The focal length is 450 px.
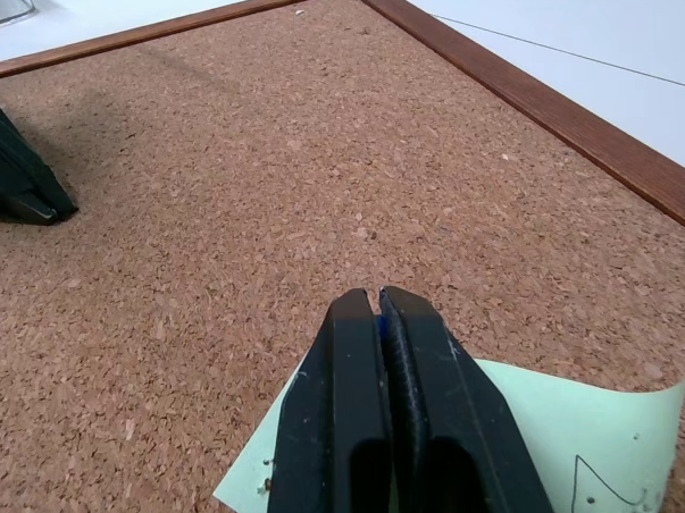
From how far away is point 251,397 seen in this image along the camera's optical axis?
0.10m

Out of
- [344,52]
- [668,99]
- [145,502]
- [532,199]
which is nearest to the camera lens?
[145,502]

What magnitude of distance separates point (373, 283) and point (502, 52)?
0.516 ft

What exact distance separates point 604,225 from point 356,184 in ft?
0.24

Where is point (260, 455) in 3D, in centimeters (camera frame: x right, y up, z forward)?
(-1.7, -4.1, 9.0)

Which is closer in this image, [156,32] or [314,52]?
[314,52]

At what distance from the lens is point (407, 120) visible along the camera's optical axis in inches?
6.66

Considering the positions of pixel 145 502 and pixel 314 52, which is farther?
pixel 314 52

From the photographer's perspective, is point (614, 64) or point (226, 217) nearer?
point (226, 217)

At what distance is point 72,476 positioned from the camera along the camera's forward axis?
0.09 metres

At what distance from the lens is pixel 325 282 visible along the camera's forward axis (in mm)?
120

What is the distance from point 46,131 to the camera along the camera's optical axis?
18.7 centimetres

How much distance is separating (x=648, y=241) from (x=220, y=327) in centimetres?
11.4

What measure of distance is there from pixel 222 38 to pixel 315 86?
80 mm

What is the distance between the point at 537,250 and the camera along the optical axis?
121 mm

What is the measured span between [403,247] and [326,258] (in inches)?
0.85

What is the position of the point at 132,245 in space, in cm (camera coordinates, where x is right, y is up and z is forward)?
(-6.4, 0.3, 13.5)

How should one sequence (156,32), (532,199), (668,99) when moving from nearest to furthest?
(532,199)
(668,99)
(156,32)

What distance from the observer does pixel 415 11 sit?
23.2cm

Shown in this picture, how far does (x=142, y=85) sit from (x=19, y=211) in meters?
0.09

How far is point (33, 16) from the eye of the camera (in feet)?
0.94

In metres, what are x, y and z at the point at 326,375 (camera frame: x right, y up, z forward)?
(-0.002, -0.019, 0.070)

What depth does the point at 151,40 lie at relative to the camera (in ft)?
0.80
